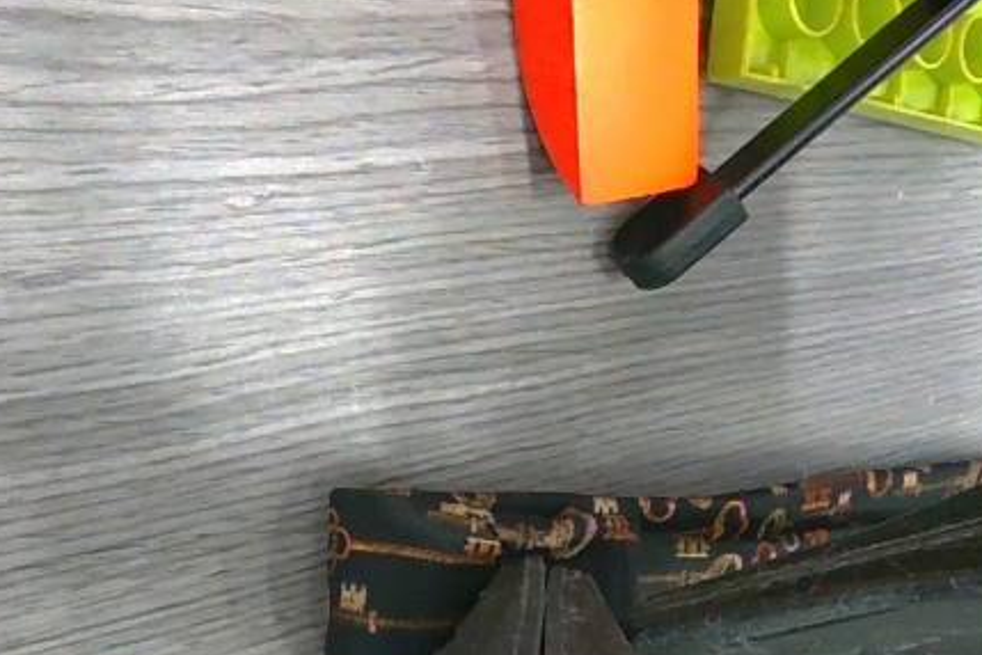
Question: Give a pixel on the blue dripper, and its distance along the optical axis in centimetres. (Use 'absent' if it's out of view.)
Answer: absent

Question: how much do we shift the wrist sideways to center the fingers on the orange block located at [610, 49]
Measure in centimetres. Just the number. Use signs: + is right. (Use 'absent' if it's out of view.)
Answer: 1.1

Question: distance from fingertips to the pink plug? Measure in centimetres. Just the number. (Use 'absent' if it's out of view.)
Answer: absent

